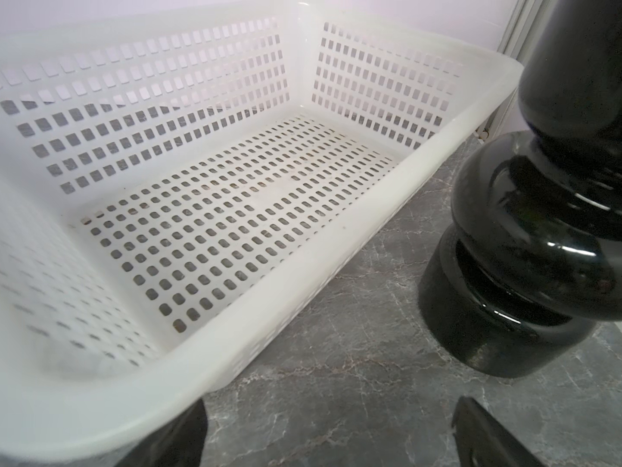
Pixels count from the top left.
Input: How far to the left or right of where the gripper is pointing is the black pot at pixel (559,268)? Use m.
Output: right by 0.091 metres
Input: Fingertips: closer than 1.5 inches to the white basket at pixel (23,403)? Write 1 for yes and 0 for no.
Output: 0
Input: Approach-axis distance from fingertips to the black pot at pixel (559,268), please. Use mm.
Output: roughly 38 millimetres
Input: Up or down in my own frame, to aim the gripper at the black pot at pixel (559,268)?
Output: up
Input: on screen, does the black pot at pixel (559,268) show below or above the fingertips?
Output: above
